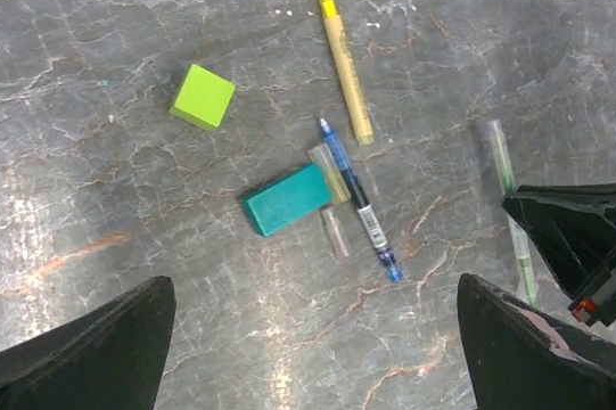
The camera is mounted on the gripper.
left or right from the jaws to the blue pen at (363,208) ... right
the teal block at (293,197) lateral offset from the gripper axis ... left: 13 mm
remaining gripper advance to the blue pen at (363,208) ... 129 mm
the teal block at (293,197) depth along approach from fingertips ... 118 mm
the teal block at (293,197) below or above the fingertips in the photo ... above
